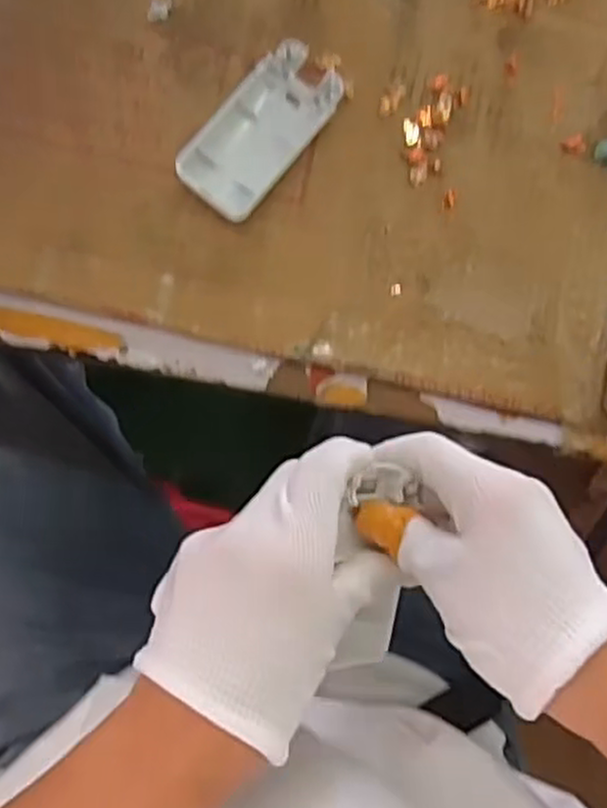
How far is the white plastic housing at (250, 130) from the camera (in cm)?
39.7
